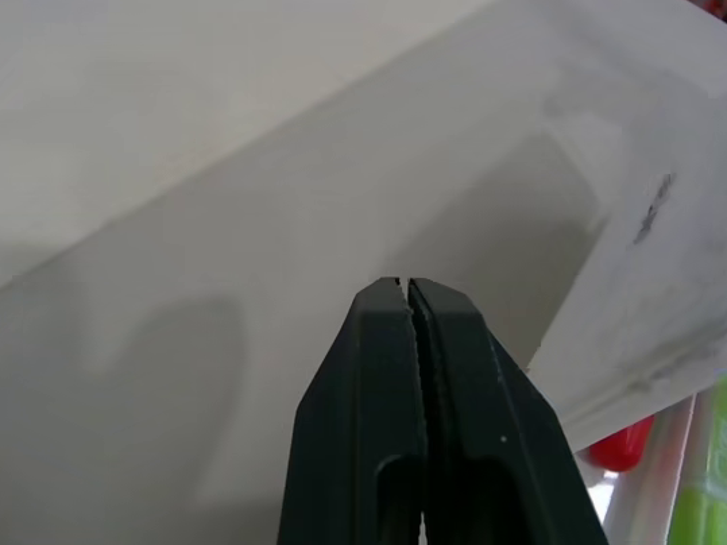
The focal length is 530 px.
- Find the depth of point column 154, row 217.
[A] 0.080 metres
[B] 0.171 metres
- [B]
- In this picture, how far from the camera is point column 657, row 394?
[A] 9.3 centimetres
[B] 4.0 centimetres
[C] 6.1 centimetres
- [A]
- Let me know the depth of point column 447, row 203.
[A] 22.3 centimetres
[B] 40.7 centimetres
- [A]
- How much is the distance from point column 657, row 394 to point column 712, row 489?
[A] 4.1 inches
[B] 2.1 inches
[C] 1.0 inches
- [A]
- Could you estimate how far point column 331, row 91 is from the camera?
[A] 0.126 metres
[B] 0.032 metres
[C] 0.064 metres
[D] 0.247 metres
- [D]
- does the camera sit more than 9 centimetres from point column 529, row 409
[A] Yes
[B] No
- [B]
